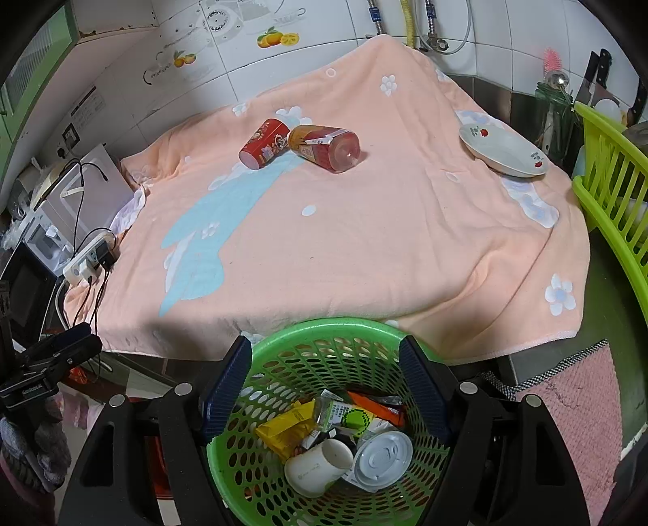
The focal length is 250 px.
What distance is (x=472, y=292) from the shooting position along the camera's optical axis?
0.222 metres

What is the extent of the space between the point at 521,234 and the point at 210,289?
38.7cm

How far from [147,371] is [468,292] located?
84.9 centimetres

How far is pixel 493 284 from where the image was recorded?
21.0 centimetres

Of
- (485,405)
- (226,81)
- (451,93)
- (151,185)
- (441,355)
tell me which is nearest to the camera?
(485,405)

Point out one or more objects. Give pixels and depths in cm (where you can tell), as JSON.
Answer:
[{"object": "pink mat", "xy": [576, 405]}, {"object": "lime dish rack", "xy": [612, 194]}, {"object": "white plate", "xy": [501, 152], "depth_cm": 34.1}, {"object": "green basket", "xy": [325, 327], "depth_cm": 26.5}, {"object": "can", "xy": [264, 143], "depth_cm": 44.2}, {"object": "lid", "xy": [383, 461], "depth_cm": 27.5}]

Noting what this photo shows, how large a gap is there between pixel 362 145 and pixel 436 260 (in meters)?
0.304

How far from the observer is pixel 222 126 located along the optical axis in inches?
20.62

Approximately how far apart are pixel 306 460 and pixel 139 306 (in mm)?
337

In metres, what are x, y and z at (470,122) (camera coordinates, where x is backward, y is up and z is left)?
(-0.380, 0.319, -0.307)

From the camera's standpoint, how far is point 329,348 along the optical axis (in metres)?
0.302

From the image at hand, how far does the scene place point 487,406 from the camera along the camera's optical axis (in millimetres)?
61

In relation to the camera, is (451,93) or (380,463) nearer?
(380,463)

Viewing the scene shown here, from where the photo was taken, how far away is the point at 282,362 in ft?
0.951

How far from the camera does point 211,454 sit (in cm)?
20.0

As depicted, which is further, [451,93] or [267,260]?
[451,93]

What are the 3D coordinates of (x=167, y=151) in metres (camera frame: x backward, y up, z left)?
(-0.551, 0.357, 0.450)

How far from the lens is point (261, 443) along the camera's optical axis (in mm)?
281
